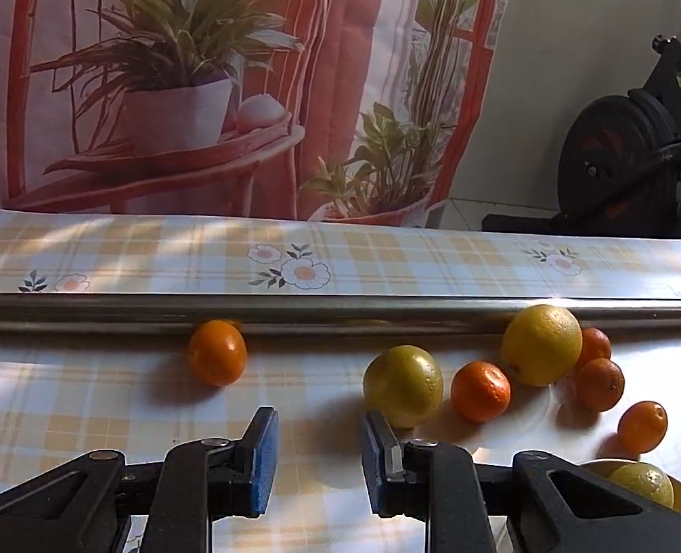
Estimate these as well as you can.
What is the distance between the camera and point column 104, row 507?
0.074 metres
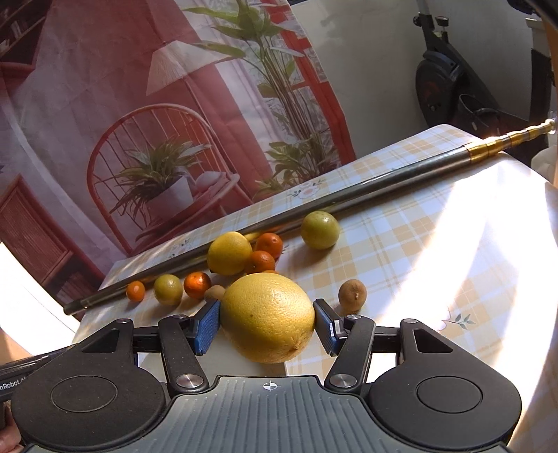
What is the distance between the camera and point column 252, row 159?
0.823 metres
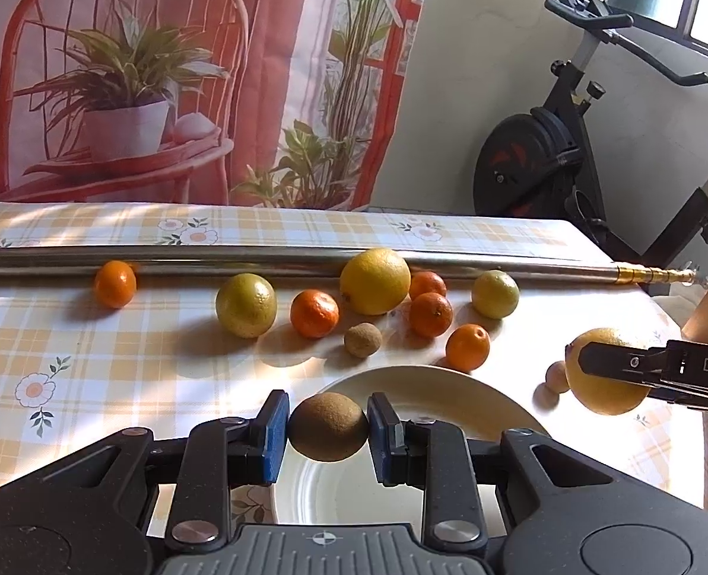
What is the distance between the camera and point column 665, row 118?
1.044 metres
